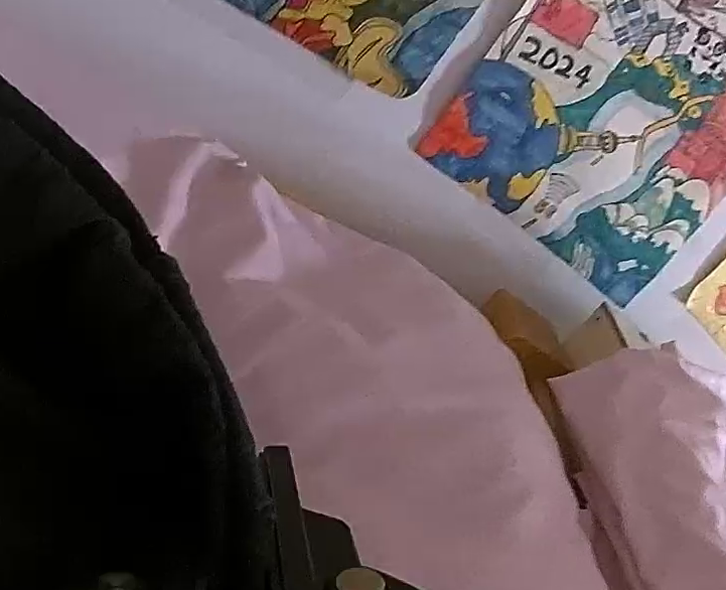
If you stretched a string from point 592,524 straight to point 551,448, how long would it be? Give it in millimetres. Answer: ~58mm.
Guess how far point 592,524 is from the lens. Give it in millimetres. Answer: ~328mm.
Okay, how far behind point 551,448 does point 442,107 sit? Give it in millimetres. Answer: ~130mm.
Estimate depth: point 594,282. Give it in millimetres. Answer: ~530mm.
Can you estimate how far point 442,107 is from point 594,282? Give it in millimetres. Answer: ~210mm.
